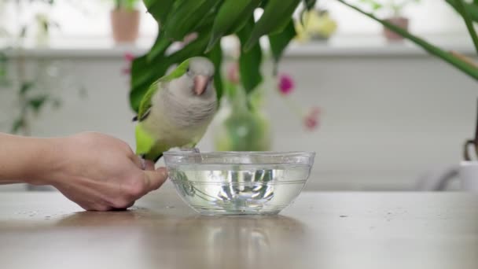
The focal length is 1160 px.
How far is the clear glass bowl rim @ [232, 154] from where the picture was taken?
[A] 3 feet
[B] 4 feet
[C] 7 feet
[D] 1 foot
B
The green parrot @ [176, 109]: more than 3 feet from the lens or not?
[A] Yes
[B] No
A
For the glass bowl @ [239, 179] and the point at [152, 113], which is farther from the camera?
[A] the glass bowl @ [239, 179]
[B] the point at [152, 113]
B
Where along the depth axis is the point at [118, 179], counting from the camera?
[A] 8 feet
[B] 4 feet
B
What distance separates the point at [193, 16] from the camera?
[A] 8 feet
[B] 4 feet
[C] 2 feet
B
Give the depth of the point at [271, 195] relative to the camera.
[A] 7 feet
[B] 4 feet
B
